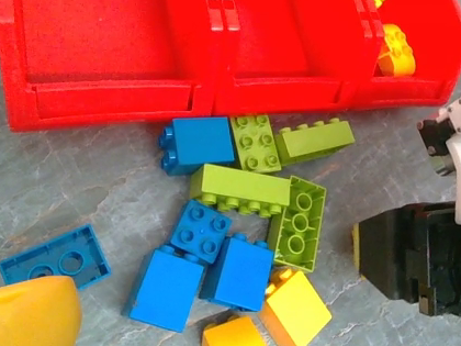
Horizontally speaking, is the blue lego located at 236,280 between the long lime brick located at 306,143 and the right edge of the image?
no

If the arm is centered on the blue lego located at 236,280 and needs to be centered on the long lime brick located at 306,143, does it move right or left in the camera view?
right

